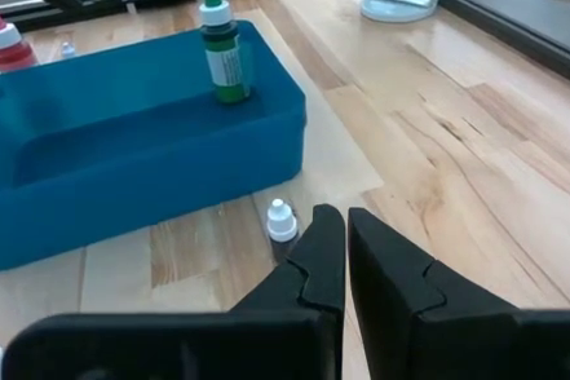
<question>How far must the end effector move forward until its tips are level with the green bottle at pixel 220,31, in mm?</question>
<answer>Something like 294 millimeters.</answer>
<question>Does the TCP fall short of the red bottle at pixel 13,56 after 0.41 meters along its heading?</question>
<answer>No</answer>
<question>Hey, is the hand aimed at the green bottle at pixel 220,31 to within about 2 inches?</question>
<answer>No</answer>
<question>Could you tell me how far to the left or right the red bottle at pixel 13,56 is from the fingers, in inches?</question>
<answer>About 11.2 inches to the left, I think.</answer>
